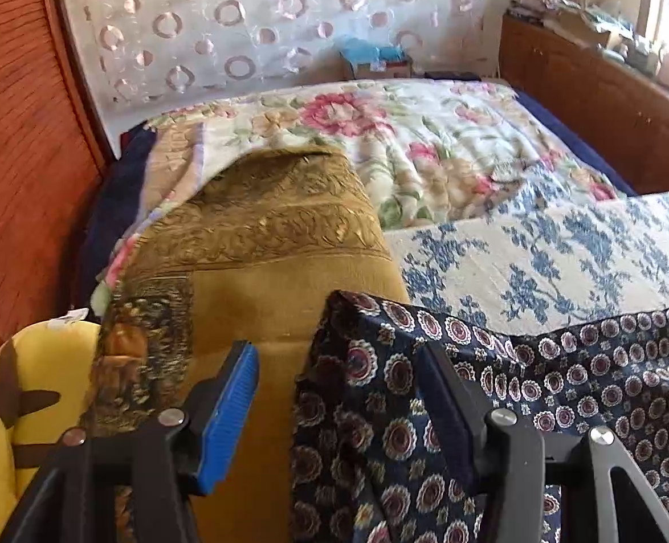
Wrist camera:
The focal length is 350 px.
**Does pixel (x=253, y=106) appear deeper in the image than pixel (x=146, y=39)? Answer yes or no.**
no

**Could you check which is nearer to the camera, pixel (x=445, y=71) or pixel (x=376, y=158)?**
pixel (x=376, y=158)

**What's the depth of pixel (x=583, y=33) in this frame? Report lengths in inches.**
41.4 inches

**What distance is pixel (x=253, y=513) from the camera at? Report lengths in inches.**
4.5 inches

